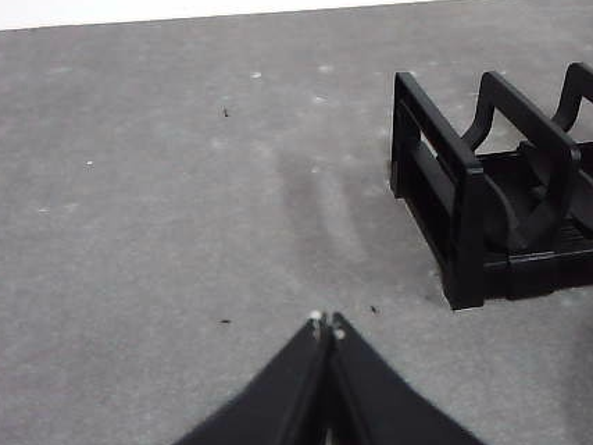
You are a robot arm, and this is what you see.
(1) Between pixel (546,157) and pixel (293,180), which is at greater depth? Reply in plain English.
Solution: Pixel (293,180) is further.
(2) Find the depth of pixel (264,305). Reply in plain English.
Solution: About 317 mm from the camera.
(3) Please tell me the depth of the desk seen at (124,192) as seen from the camera. Reply in plain English.
Solution: It's about 412 mm away.
(4) For this image, determine the depth of pixel (79,13). Reply in plain English.
Solution: It's 728 mm away.
(5) Which of these two is further from the camera: pixel (147,152), pixel (454,195)? Reply in plain English.
Solution: Pixel (147,152).
(6) Camera-to-pixel (27,365) range? Reply in plain English.
Solution: Somewhere near 291 mm.
(7) How much distance lies between the desk seen at (124,192) and pixel (293,180), point to point? Reply in plain English.
Solution: approx 109 mm
(8) how far between pixel (147,152) and pixel (546,157)
Reply in plain English.
Solution: They're about 278 mm apart.
